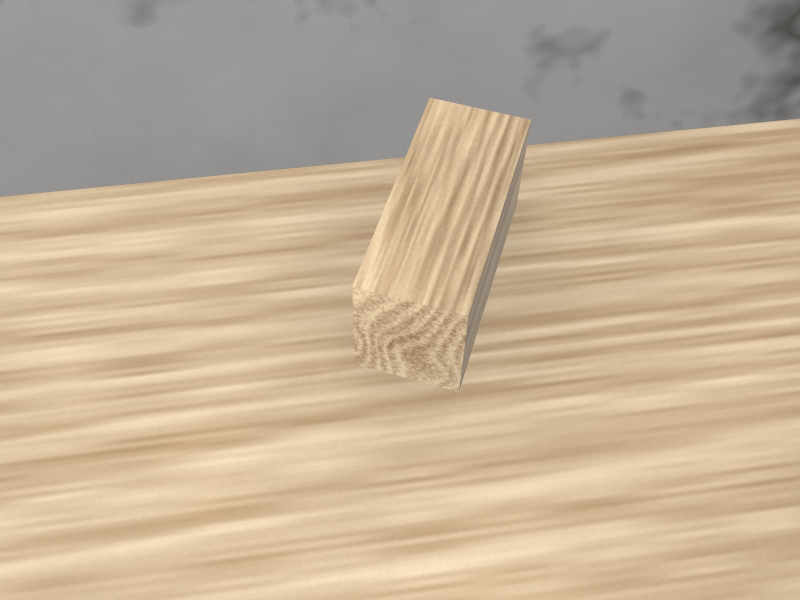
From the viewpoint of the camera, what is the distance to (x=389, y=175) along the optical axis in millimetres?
257

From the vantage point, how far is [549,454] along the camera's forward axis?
21.1cm

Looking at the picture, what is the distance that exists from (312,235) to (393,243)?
0.043m

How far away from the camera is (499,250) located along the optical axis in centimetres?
23.3

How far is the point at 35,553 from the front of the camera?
19.6cm

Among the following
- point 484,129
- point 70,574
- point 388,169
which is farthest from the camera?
point 388,169

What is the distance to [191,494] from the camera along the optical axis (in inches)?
8.04

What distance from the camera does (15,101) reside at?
292mm

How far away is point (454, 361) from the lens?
0.211 metres

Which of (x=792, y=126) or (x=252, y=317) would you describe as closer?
(x=252, y=317)

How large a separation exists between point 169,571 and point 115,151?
0.160 m

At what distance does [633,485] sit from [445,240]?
0.207ft

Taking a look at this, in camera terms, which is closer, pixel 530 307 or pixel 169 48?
pixel 530 307

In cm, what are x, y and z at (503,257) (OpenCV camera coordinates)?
(2.5, -1.0, 24.2)

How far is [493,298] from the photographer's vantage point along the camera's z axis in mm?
235

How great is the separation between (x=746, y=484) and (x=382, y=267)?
8.7cm

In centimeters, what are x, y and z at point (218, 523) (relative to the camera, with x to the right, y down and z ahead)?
(-3.6, 4.4, 20.1)
